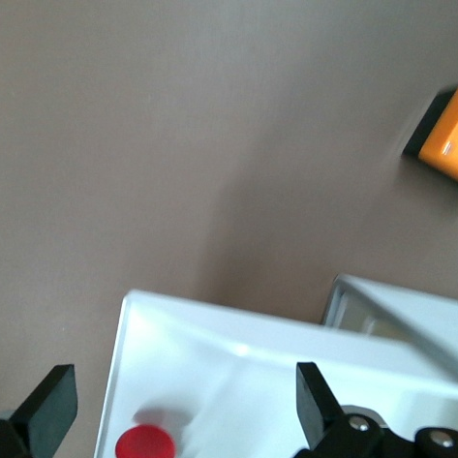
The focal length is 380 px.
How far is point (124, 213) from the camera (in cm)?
37.9
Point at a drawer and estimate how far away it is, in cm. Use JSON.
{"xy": [229, 379], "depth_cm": 24.9}
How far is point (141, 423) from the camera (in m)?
0.255
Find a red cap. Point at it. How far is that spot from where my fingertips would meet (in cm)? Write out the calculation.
Where the fingertips would meet: pixel (185, 370), depth ~ 16.4 cm
Red cap: pixel (143, 446), depth ~ 23.9 cm
Forward = object depth - fingertip depth = 23.9 - 16.4 = 7.5 cm
Right of the fingertips ~ -3.2 cm
Down from the fingertips ~ 7.7 cm
Total distance = sqrt(forward**2 + right**2 + down**2) = sqrt(7.5**2 + (-3.2)**2 + 7.7**2) = 11.2 cm
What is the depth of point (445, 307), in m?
0.356
